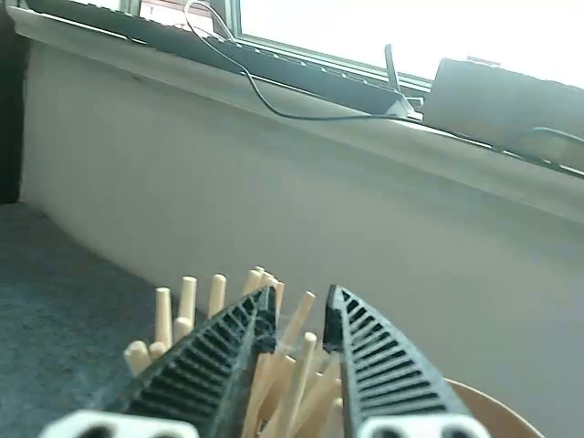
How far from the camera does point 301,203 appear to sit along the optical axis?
1.360ft

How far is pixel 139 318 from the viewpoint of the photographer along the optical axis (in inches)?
17.95

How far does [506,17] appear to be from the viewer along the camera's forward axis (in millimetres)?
617

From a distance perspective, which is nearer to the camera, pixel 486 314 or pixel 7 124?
pixel 486 314

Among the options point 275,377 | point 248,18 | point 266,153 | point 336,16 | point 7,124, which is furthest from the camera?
point 248,18

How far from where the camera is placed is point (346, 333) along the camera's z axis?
0.342ft

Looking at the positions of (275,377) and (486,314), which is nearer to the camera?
(275,377)

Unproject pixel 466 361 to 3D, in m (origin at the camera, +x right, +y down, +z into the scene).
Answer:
(0.146, 0.126, 0.366)

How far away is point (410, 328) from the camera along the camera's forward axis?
38.5 cm

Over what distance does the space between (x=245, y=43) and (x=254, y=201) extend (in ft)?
1.702

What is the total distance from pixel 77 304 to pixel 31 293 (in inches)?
1.98

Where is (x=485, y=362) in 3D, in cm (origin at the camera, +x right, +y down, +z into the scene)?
(16.0, 12.4, 35.9)

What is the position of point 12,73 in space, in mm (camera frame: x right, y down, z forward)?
(-384, -194, 542)

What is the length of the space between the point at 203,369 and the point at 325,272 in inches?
12.94

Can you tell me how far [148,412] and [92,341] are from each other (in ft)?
1.248

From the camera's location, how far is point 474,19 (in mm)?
639

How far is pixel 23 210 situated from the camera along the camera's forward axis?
2.074 ft

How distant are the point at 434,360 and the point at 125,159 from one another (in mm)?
421

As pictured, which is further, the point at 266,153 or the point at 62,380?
the point at 266,153

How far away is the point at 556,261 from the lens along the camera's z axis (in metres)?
0.321

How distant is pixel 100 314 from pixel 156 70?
0.871ft

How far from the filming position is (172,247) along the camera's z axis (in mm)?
503

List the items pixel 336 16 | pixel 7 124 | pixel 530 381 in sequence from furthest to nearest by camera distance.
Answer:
pixel 336 16, pixel 7 124, pixel 530 381
